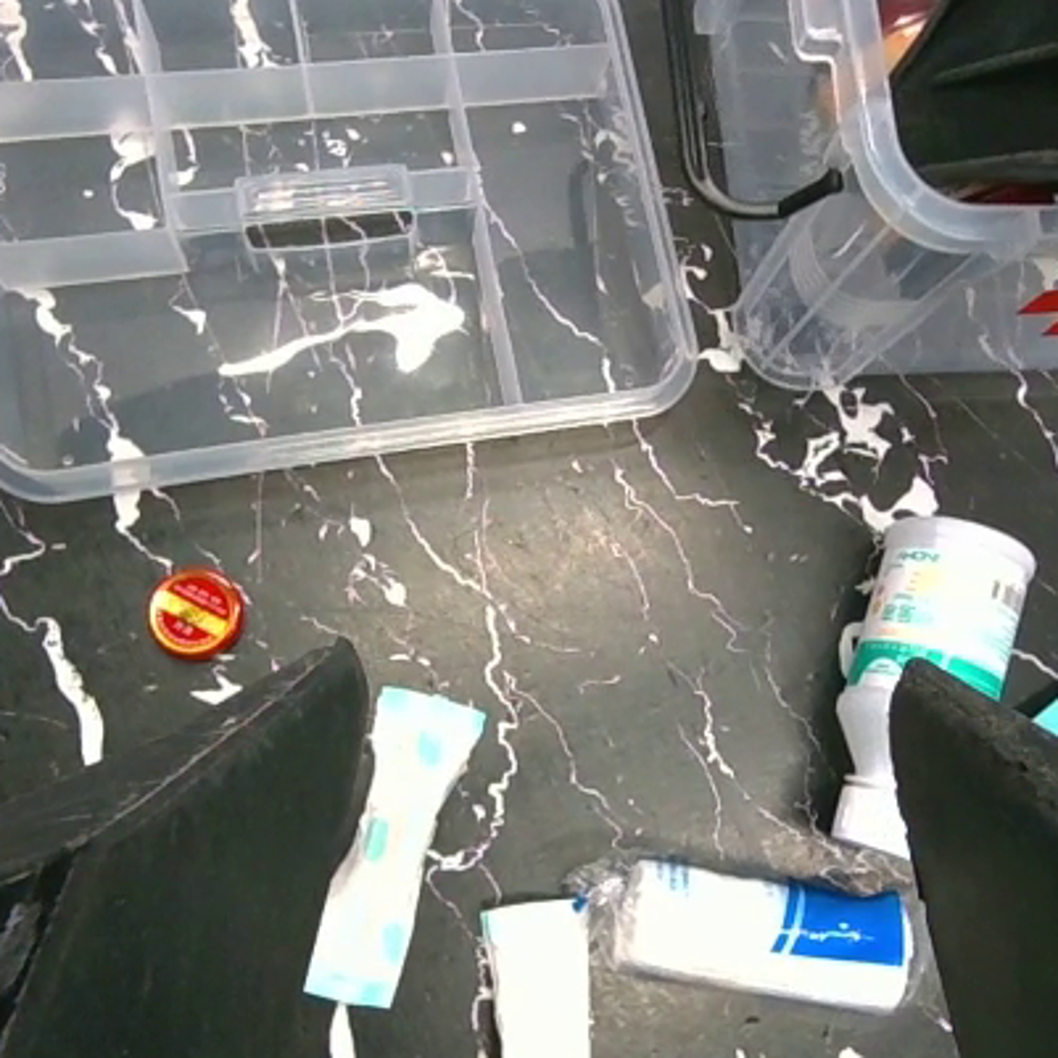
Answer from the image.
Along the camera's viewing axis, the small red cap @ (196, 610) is 29 cm out.
